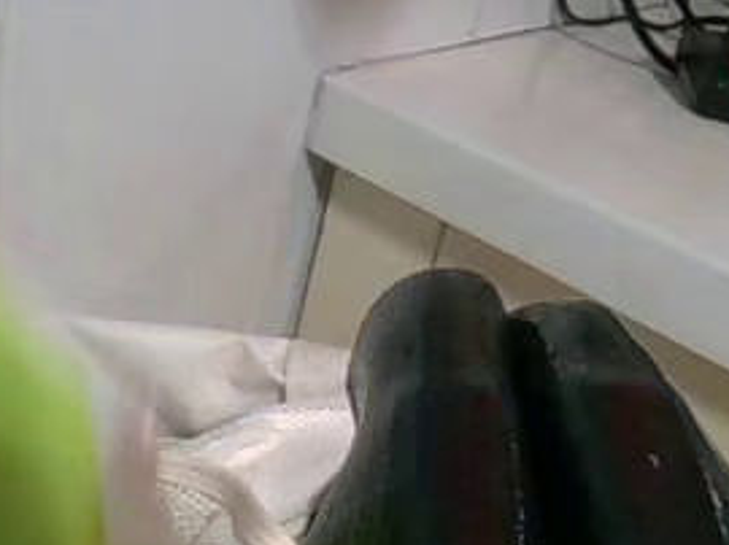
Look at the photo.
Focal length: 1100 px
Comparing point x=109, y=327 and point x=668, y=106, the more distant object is point x=668, y=106.
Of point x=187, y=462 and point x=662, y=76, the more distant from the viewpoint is point x=662, y=76.
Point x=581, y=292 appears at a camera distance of 41.3cm.
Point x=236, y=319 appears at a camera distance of 49.0cm.
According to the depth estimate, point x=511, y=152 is 43.0cm from the camera.
